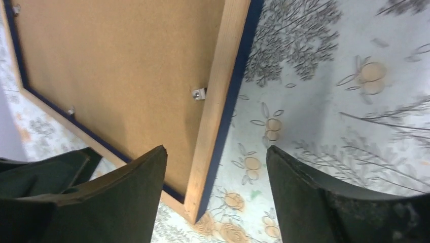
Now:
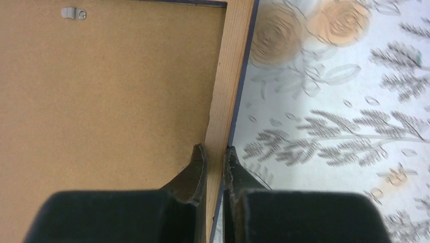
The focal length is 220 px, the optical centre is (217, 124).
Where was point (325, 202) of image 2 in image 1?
on the gripper
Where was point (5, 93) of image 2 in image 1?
out of view
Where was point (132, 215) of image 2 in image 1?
on the gripper
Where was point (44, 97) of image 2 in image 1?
out of view
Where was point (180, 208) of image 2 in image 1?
on the gripper
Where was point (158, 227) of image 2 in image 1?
on the gripper
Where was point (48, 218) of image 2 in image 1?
on the gripper
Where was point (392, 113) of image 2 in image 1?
out of view
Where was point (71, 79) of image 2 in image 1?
out of view
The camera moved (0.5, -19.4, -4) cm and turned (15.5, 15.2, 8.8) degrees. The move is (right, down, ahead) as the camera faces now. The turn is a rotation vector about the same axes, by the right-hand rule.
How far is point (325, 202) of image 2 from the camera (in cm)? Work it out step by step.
In image 1: it moves with the camera, so can't triangulate
Depth ≈ 3.2 cm
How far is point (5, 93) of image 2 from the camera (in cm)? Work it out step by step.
In image 1: out of view, so can't triangulate
Depth ≈ 18.7 cm
